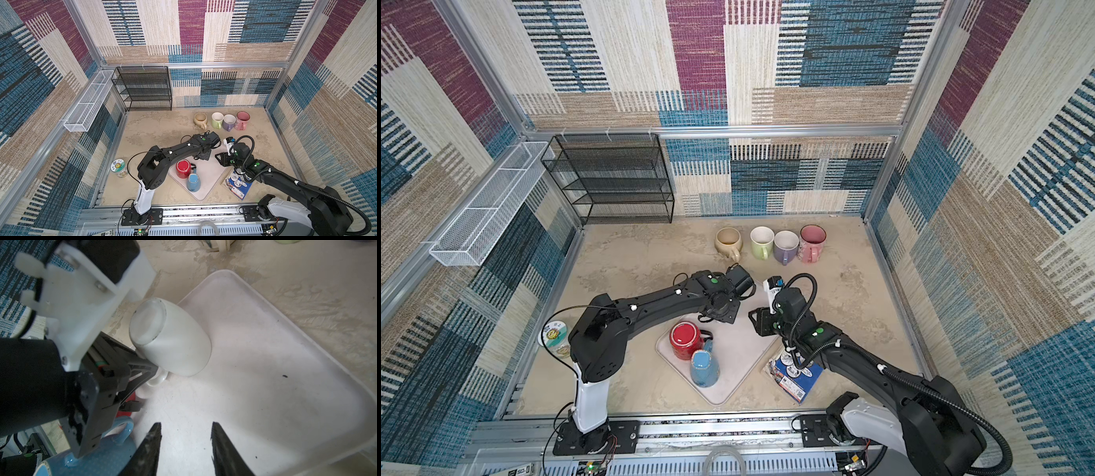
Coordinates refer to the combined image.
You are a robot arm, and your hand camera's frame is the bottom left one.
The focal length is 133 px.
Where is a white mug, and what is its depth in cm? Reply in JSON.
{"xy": [171, 340], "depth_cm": 14.3}
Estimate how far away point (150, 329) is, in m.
0.14
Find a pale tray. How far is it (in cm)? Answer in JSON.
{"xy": [265, 362], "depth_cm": 17.1}
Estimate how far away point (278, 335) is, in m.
0.17
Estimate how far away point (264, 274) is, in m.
0.21
